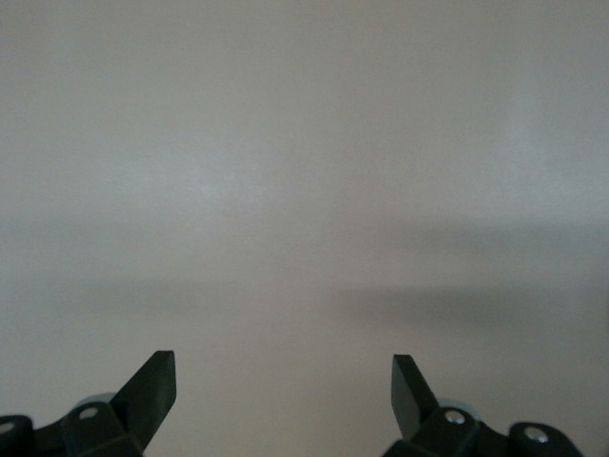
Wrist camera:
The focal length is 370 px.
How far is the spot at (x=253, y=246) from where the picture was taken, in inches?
18 inches
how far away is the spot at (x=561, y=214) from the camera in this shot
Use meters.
0.42 meters
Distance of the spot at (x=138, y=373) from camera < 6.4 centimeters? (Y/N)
N
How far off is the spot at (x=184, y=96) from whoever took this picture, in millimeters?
431 millimeters
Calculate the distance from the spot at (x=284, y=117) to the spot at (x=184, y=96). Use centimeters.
12 centimeters
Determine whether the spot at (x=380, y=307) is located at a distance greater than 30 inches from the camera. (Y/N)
N
